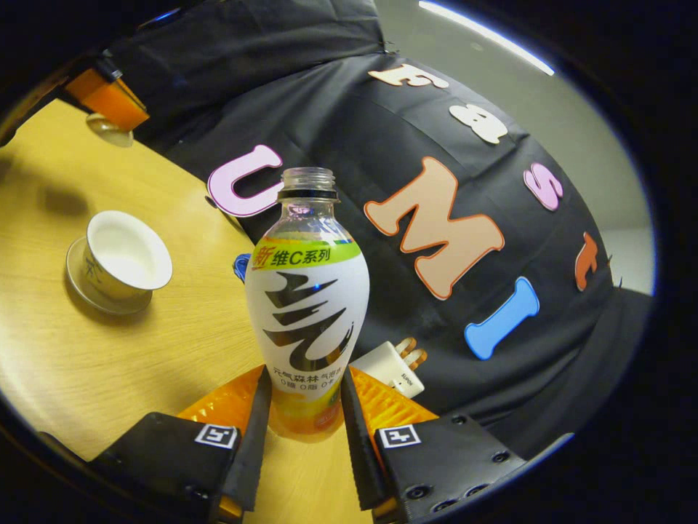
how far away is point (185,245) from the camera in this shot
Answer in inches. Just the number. 14.4
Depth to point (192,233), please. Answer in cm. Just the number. 42.6
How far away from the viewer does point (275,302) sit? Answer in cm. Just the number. 9.3
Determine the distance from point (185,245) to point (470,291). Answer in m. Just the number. 0.762
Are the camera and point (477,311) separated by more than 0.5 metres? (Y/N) Y
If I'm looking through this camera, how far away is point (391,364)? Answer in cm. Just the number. 42.5
